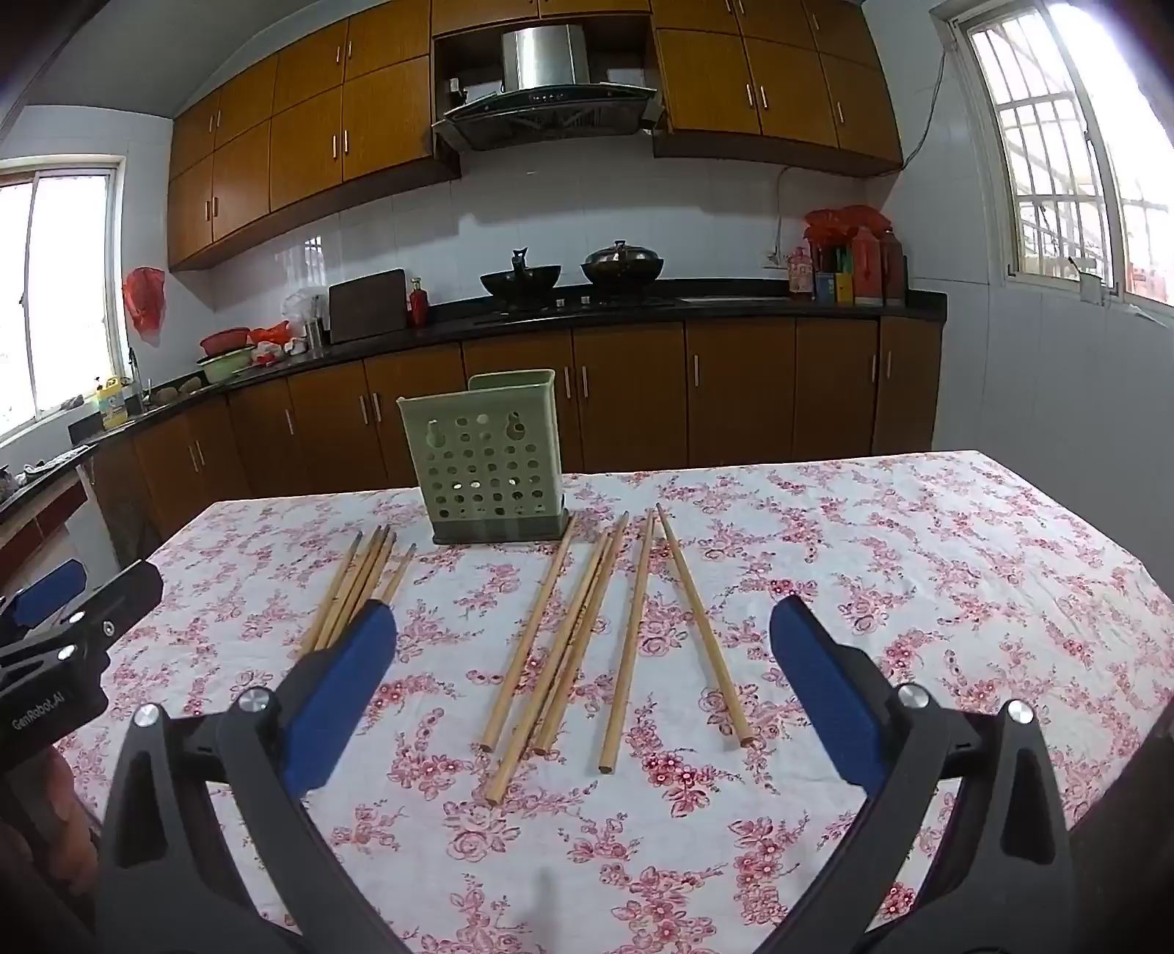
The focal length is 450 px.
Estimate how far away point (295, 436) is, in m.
1.539
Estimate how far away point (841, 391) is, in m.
1.480
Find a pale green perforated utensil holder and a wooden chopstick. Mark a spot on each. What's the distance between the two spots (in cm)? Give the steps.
Pale green perforated utensil holder: at (486, 461), depth: about 37.5 cm
Wooden chopstick: at (727, 687), depth: about 22.7 cm
Offset in the image plane: about 21.0 cm
Depth offset = 37.5 - 22.7 = 14.8 cm
Distance = sqrt(offset in the image plane^2 + depth offset^2) = sqrt(21.0^2 + 14.8^2) = 25.7 cm
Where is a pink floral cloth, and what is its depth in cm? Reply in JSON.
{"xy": [927, 544], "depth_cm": 32.4}
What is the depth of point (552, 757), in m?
0.199
